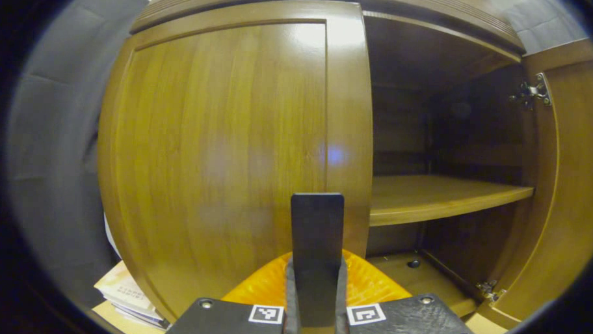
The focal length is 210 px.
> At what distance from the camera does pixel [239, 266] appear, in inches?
7.8 inches.
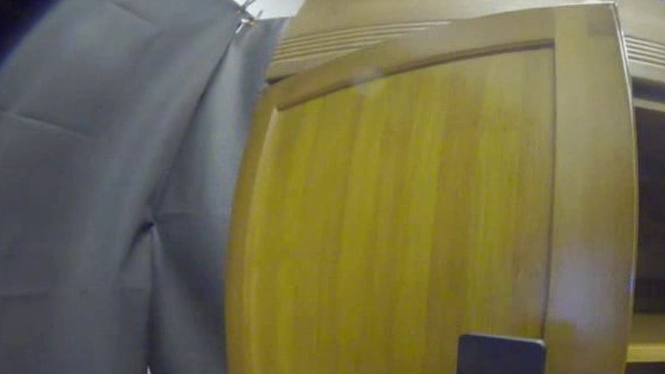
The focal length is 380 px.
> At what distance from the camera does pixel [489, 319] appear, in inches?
5.6 inches.
